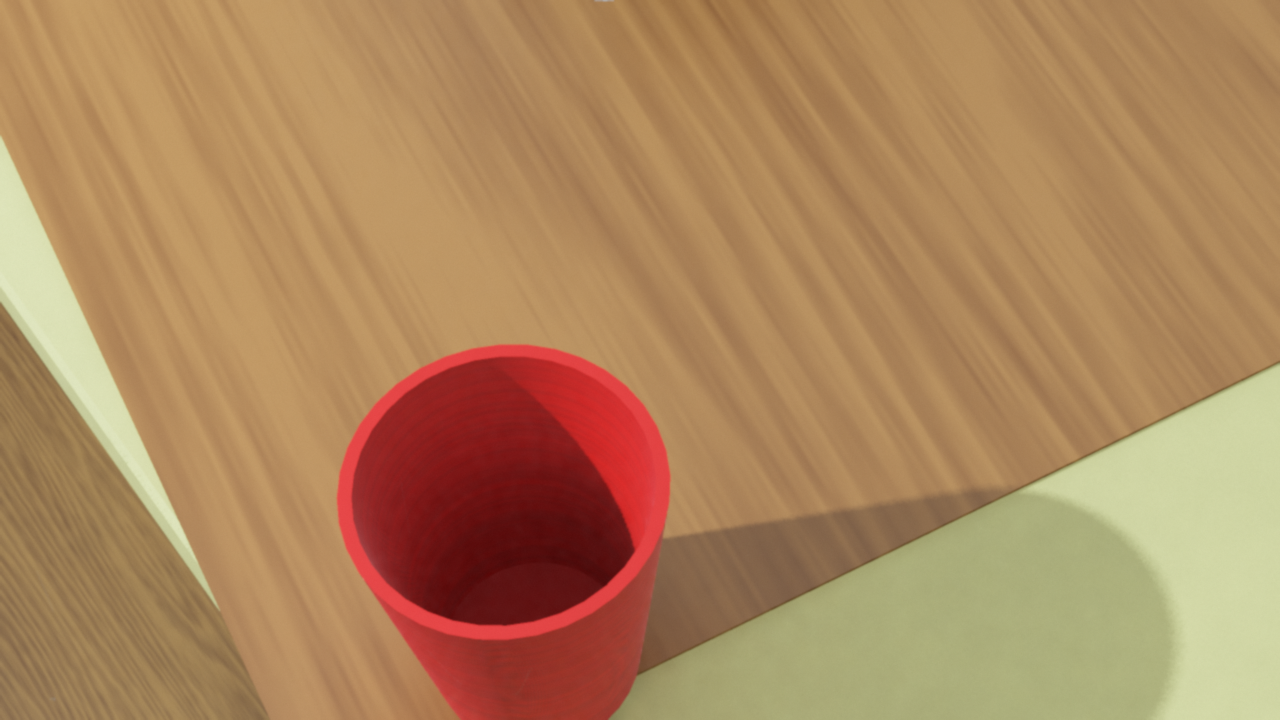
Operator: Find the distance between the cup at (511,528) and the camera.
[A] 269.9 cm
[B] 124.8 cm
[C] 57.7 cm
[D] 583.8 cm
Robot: C
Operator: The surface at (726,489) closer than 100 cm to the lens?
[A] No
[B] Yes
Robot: B
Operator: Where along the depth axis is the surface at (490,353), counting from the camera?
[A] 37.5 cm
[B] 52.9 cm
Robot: B
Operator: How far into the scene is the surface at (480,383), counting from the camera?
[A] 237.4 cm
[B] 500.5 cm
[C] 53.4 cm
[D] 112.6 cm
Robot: C
